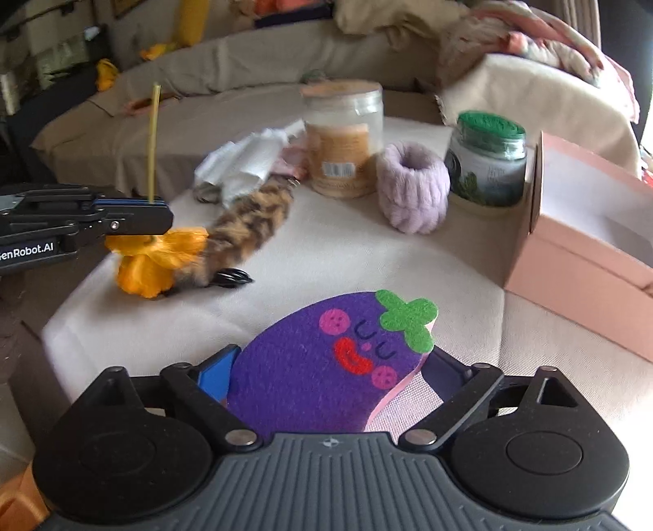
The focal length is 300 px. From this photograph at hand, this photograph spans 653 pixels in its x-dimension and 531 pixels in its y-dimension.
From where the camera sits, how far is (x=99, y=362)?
173 mm

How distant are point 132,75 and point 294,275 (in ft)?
6.754

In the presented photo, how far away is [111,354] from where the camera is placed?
178mm

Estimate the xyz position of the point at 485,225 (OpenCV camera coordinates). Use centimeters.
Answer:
(13.7, -4.5, 24.5)

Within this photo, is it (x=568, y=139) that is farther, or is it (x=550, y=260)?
(x=568, y=139)

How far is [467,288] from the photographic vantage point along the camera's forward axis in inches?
7.84

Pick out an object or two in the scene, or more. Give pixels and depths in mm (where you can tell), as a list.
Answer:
- tall jar (344, 139): 239 mm
- open pink box (587, 229)
- counter (347, 253): 232 mm
- green-lidded jar (488, 159): 213 mm
- eggplant sponge (326, 368): 109 mm
- white cloth (245, 163): 269 mm

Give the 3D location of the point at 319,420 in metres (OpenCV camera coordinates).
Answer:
(-0.004, 0.049, 0.095)

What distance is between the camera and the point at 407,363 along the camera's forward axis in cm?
10.9

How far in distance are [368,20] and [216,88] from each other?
0.778 m

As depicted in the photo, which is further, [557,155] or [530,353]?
[557,155]

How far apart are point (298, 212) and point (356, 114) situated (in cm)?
10.2

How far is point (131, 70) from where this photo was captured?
1274mm

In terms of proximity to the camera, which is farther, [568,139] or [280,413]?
[568,139]

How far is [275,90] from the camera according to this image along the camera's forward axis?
921 millimetres

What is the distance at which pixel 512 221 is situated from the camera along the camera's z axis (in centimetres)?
24.7

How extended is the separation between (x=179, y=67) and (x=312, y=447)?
68.38 inches

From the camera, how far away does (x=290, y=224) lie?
0.263 metres
